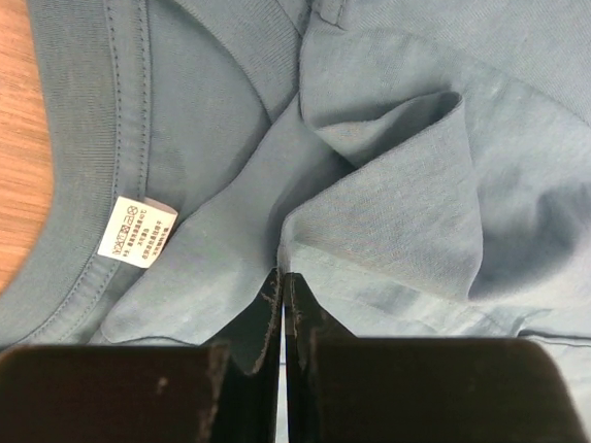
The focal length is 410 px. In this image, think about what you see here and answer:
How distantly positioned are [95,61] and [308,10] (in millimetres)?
67

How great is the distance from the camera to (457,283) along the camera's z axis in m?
0.173

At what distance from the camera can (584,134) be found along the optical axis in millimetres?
180

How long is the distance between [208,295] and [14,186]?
0.264 feet

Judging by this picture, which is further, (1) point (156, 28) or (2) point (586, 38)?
(2) point (586, 38)

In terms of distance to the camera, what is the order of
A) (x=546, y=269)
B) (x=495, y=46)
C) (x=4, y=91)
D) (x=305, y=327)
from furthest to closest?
(x=546, y=269)
(x=495, y=46)
(x=4, y=91)
(x=305, y=327)

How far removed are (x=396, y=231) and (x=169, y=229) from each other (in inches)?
3.41

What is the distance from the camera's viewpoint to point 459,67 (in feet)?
0.489

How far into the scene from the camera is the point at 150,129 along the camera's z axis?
0.437 ft

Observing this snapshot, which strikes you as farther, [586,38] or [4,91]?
[586,38]

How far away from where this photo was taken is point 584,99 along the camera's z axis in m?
0.168

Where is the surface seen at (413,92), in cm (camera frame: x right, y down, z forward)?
(4.4, -4.8, 15.1)

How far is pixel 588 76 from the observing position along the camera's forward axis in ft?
0.528

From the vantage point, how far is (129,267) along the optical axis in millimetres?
156

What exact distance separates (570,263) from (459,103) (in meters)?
0.112

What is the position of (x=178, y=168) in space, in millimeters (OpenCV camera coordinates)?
(-41, -19, 143)

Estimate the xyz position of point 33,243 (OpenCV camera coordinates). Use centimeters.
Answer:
(-9.3, 0.8, 14.1)

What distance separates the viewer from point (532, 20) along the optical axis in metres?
0.137

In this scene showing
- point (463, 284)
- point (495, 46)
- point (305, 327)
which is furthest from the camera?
point (463, 284)

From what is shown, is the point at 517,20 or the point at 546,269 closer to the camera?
the point at 517,20

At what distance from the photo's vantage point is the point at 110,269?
155 mm

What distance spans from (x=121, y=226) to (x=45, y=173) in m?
0.029

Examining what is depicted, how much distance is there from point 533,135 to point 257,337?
0.157 metres
